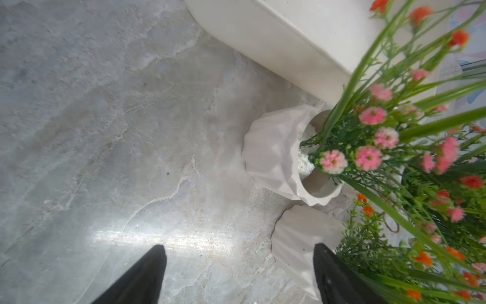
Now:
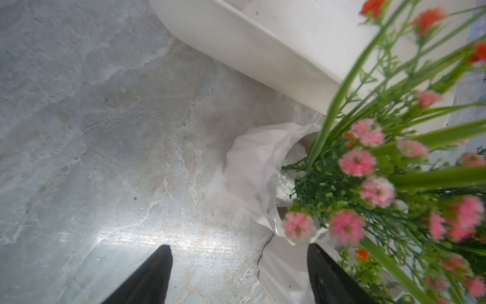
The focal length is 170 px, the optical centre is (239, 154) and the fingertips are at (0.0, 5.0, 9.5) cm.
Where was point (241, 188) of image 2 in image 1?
[262, 162]
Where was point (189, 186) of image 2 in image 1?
[213, 165]
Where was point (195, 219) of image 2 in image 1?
[218, 194]
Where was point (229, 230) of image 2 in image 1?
[246, 205]
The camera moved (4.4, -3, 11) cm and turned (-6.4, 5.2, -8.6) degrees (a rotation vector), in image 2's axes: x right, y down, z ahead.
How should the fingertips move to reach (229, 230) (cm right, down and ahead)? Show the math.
In image 1: (246, 205)
Lens distortion: small
With the camera's turn undone = (246, 205) rotated by (6.4, -5.2, 8.6) degrees = (224, 184)
Shift in y = 184 - 230 = -46 px
Pixels from centre = 184 - 154 = 30 px
Depth = (focal length * move down - pixels from centre * move ahead) / shift = (170 * (-3) - 30 * 11) / (-46) = (-510 - 330) / (-46) = -840 / (-46) = 18.3 cm
Right of the camera: about -1.1 cm
Down from the camera: about 7.6 cm
Offset = (right, down, depth) - fingertips = (-1.1, 7.6, 18.3) - (0.0, 5.0, 9.5) = (-1.1, 2.6, 8.8) cm
Between the fingers? no
